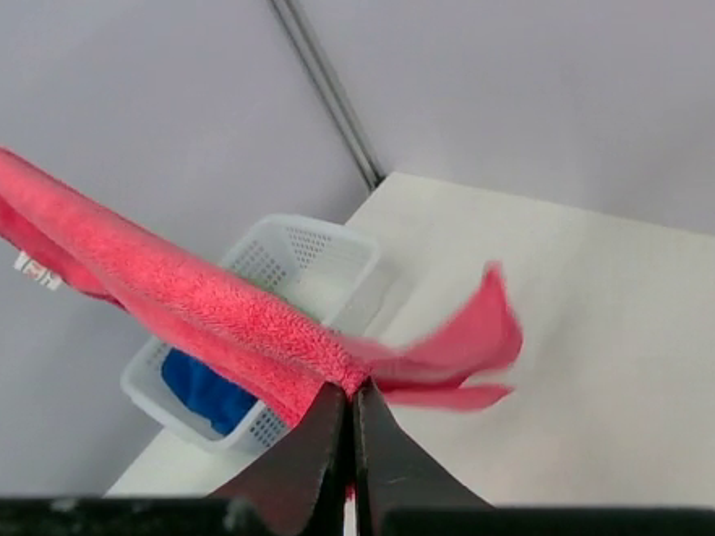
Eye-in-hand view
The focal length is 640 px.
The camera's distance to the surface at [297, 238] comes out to 99 centimetres.
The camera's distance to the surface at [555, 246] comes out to 83 centimetres.
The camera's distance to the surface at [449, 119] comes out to 91 centimetres.
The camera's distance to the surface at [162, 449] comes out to 89 centimetres.
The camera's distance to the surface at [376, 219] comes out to 104 centimetres.
